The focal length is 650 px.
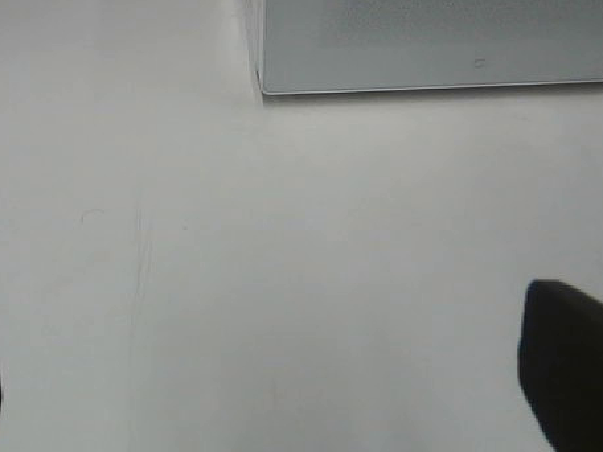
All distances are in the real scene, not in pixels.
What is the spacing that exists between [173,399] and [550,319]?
0.31m

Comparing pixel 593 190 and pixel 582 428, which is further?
pixel 593 190

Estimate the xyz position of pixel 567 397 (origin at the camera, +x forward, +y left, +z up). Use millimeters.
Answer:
(112, -43, -28)

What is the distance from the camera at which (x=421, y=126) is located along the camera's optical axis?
21.45 inches

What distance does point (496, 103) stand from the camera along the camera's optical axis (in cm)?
56.7

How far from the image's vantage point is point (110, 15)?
62.4 centimetres

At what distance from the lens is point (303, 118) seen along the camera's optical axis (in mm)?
545

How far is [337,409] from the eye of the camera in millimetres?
391

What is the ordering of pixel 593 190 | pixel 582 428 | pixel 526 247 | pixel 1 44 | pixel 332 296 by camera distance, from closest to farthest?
pixel 582 428 < pixel 332 296 < pixel 526 247 < pixel 593 190 < pixel 1 44

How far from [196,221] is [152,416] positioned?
0.14 meters

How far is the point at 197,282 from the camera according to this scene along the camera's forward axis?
0.44 m

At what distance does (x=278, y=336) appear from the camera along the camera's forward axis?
41.7 cm

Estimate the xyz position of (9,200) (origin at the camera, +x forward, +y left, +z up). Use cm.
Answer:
(47.1, 21.5, 1.9)

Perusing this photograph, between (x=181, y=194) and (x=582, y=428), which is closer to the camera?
(x=582, y=428)

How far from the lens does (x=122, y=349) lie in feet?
1.32

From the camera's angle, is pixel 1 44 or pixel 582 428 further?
pixel 1 44

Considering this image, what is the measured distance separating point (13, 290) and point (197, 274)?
0.12 meters

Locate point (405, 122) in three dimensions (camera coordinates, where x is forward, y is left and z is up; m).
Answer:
(0.547, -0.087, 0.087)

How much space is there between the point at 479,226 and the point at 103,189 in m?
0.28

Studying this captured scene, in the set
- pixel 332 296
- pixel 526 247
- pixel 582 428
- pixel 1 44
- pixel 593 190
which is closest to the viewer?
pixel 582 428

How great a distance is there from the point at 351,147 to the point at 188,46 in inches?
7.63

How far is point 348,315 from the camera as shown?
43.0 cm

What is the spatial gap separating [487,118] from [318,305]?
237 mm
